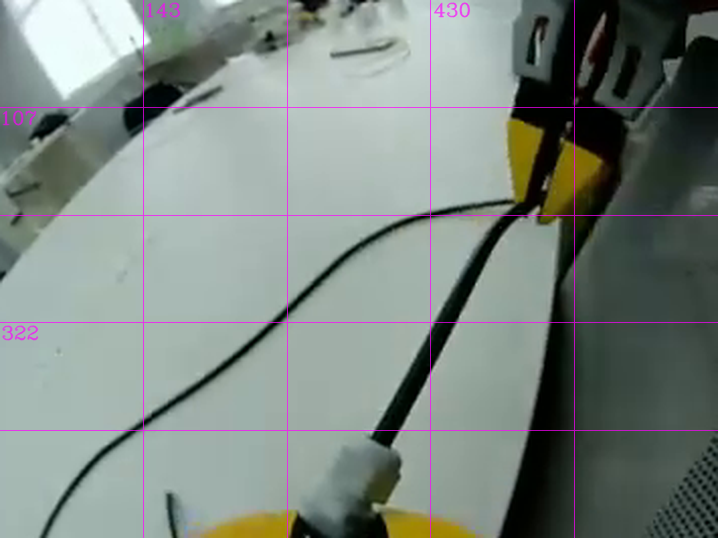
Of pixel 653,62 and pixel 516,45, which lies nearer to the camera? pixel 653,62
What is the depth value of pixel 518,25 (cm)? 17.6
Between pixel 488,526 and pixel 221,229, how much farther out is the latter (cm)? 33.5
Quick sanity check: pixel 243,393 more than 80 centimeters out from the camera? No
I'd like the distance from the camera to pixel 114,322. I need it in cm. 48.8
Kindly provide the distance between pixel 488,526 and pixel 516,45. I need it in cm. 26.7
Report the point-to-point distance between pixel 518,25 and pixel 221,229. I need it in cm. 46.2
